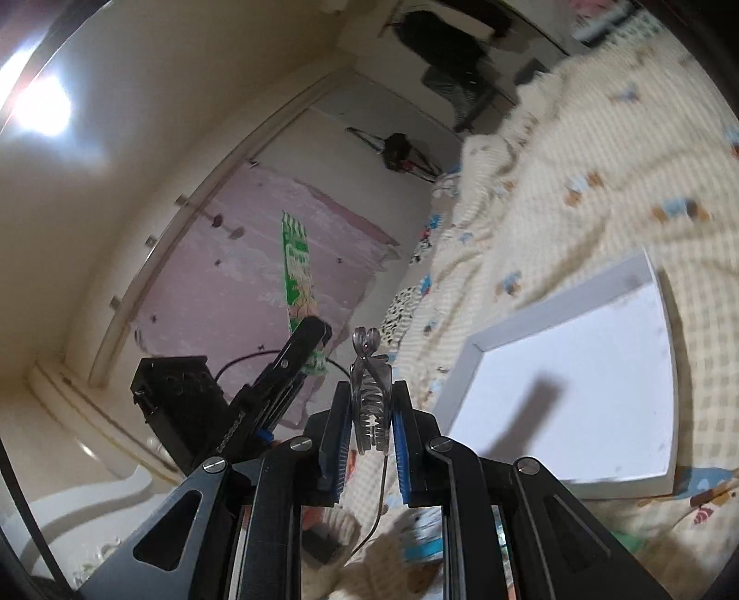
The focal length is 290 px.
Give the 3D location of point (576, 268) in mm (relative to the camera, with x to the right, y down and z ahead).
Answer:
(247, -58, 277)

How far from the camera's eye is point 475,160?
0.76 metres

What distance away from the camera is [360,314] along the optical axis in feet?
5.62

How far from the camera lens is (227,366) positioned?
1384mm

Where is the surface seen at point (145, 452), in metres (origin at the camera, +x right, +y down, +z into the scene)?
(-1.211, 0.725, 1.026)

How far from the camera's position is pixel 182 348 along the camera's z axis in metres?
1.31

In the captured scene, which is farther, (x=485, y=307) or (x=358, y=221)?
(x=358, y=221)

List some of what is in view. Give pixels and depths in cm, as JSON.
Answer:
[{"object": "white tray", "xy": [573, 397], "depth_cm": 18.9}]

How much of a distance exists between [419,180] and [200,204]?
161.4 centimetres

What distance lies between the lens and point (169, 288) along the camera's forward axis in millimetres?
1316

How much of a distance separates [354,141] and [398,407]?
2.29m

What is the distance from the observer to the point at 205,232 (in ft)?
4.69

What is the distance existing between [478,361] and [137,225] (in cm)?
180.3

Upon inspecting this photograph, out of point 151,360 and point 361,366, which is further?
point 151,360

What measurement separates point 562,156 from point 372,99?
245.9 cm

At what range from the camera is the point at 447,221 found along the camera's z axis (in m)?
1.26

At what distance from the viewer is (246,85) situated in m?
1.38

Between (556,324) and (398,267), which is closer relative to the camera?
(556,324)
